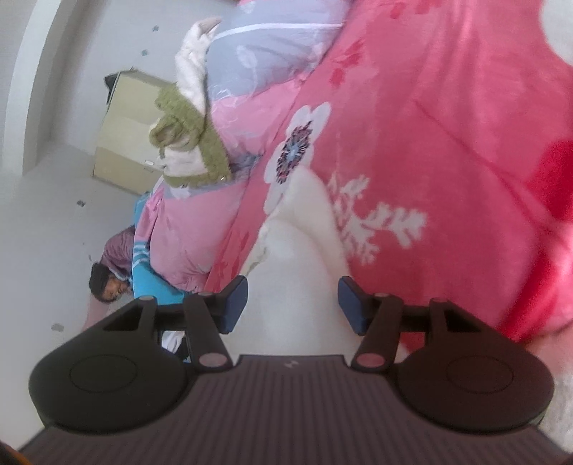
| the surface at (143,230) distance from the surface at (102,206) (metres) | 1.760 |
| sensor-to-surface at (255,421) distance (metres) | 0.039 |
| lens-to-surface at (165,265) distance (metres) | 0.784 |
